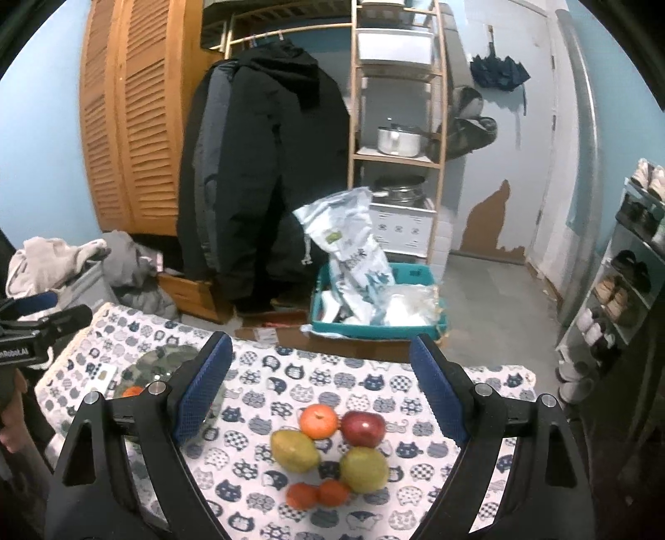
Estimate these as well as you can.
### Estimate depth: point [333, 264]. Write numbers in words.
twenty-six inches

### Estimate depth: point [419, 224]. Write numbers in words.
thirty inches

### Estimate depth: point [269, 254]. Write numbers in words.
thirty-one inches

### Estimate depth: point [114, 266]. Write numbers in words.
thirty inches

